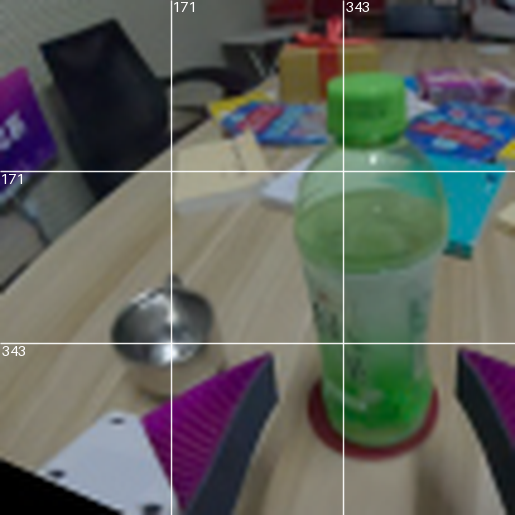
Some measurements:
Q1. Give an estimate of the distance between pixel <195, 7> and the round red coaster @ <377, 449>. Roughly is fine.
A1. 291 centimeters

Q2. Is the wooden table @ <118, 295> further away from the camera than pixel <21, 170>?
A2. no

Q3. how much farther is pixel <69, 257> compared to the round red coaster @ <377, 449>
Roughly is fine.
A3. 27 centimeters

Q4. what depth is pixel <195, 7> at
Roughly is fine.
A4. 248 centimeters

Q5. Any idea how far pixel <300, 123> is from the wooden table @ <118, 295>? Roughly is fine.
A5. 48 centimeters

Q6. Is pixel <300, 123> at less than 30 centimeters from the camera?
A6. no

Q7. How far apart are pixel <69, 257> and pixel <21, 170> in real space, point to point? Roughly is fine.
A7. 140 centimeters

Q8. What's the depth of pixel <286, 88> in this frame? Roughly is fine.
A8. 97 centimeters

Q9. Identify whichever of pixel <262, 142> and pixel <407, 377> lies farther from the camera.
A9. pixel <262, 142>

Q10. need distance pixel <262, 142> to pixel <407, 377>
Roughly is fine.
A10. 58 centimeters

